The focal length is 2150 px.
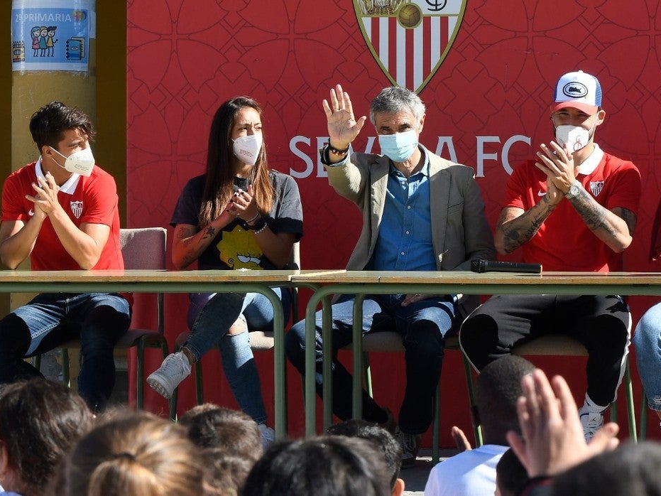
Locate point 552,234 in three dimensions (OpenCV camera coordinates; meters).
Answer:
(0.90, -0.06, 8.74)

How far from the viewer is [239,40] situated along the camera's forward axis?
9.99 meters

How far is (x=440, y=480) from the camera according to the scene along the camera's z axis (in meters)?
4.45

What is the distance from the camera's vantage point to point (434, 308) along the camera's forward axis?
8314 mm

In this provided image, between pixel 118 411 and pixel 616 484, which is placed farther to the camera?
pixel 118 411

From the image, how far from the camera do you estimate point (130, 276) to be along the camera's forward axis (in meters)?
7.30

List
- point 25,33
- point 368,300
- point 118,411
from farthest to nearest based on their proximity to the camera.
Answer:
1. point 25,33
2. point 368,300
3. point 118,411

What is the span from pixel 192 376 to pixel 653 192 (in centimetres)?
233

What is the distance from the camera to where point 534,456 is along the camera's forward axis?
2.76 metres

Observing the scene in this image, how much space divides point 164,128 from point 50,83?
3.60 ft

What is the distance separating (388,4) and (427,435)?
1.99 metres

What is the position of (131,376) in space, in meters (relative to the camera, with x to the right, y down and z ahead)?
(-0.93, 0.60, 10.10)

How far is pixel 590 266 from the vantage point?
8692 mm

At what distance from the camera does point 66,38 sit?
1073 cm

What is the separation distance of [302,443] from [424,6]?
22.0ft

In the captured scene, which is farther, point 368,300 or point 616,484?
point 368,300

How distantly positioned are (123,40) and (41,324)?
650cm

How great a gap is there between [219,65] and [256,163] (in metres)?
1.04

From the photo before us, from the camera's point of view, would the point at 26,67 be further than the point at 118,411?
Yes

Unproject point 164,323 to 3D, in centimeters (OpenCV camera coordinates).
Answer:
(-76, 35, 985)

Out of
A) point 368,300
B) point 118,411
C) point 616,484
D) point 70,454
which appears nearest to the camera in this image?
point 616,484

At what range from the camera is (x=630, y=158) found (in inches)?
373

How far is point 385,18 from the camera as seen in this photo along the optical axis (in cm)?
983
